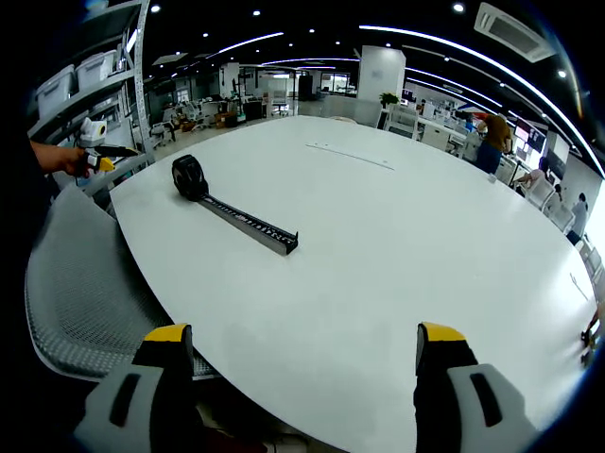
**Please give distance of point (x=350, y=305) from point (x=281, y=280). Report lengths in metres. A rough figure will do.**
0.09 m

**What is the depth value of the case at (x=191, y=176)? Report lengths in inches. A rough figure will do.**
13 in

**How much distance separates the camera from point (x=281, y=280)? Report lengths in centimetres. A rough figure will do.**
23 cm

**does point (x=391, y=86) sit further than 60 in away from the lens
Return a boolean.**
True

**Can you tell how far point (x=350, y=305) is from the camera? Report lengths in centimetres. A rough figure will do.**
21 cm

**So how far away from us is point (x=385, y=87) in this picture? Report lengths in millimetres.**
4011 mm

